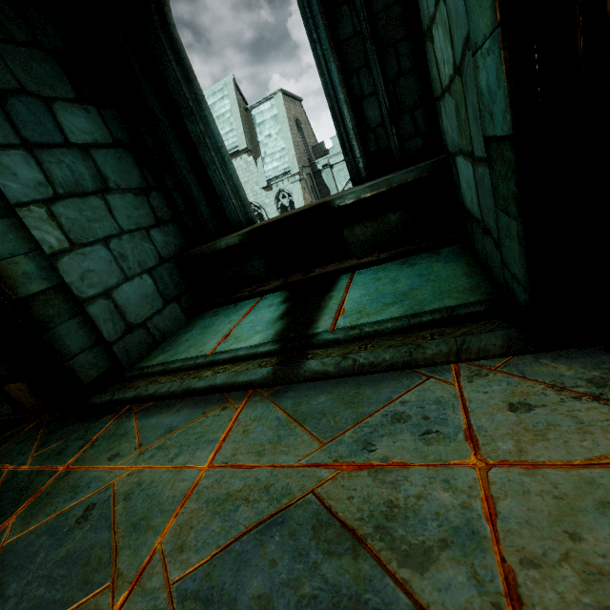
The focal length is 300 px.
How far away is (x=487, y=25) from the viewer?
106cm

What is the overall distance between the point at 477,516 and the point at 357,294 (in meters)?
1.77

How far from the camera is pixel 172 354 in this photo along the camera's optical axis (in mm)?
2809

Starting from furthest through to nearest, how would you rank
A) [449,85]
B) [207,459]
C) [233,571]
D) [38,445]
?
[38,445] → [449,85] → [207,459] → [233,571]

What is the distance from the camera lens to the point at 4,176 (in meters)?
2.29

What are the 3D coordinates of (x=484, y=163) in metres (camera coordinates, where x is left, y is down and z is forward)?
(-0.85, -0.67, 1.44)

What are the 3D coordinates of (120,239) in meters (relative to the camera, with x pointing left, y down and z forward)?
(1.84, -0.65, 3.05)

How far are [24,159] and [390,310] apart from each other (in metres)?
3.07

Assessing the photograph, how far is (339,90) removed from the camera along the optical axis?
2896mm

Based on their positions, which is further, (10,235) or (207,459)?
(10,235)

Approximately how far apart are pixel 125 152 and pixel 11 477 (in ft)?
10.1

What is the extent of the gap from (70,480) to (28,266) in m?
1.65

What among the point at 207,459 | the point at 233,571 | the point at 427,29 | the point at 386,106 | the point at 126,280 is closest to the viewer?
the point at 233,571

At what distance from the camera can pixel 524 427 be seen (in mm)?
1012

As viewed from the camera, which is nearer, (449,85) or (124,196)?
(449,85)

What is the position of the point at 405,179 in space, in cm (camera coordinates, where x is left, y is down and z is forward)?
(-87, -108, 263)

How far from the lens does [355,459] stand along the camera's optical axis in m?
1.14

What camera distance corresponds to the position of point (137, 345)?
2.97 m

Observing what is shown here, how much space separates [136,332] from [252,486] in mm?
2337

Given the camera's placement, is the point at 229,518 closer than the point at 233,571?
No

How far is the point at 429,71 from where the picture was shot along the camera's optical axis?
2.49 m

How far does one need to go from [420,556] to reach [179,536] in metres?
0.85

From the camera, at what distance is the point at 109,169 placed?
10.2ft
